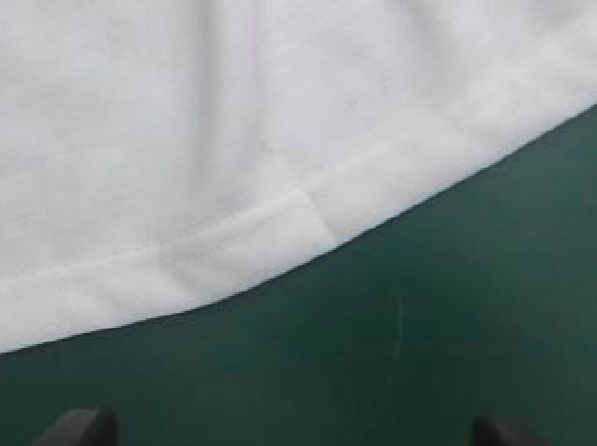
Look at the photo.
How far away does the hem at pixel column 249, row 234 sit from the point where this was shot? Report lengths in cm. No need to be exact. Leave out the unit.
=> 25
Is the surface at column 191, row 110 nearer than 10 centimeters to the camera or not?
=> no
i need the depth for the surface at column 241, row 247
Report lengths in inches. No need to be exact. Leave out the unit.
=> 10
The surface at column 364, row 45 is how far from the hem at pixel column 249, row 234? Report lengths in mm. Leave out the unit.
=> 61
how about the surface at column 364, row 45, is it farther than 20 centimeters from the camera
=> yes
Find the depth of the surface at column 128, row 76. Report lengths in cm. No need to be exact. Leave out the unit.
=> 25
